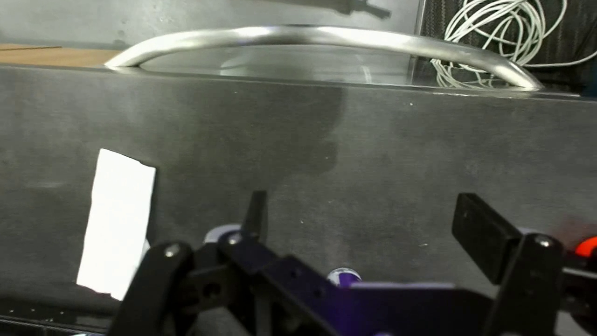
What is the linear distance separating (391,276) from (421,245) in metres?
0.06

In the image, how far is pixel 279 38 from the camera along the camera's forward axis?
1.349 feet

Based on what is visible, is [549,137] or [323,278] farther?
[549,137]

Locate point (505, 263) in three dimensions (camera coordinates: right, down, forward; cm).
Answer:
(7.5, 3.5, 12.4)

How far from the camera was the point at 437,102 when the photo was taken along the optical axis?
0.36m

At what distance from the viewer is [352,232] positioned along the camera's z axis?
1.378 ft

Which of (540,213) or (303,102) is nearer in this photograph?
(303,102)

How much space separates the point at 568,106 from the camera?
1.173 ft

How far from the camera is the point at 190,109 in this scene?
1.204ft

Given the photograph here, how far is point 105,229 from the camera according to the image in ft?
1.38

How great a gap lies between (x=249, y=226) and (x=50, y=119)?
36.6 centimetres

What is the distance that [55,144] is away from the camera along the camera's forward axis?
0.39 meters

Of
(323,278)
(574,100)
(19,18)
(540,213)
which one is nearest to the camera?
(323,278)

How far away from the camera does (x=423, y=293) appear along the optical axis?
93 mm

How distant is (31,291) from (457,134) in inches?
22.87

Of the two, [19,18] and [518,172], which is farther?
[19,18]

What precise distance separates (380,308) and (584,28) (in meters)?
1.40

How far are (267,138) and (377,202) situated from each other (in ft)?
0.49

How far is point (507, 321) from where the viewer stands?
0.07 meters

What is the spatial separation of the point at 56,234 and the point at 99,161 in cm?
12.9

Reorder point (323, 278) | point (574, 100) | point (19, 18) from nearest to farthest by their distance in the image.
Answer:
point (323, 278) → point (574, 100) → point (19, 18)

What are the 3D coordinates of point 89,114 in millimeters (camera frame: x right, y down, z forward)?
(-228, -58, 372)

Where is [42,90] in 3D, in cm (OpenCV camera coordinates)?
(-27.3, -8.2, 36.5)
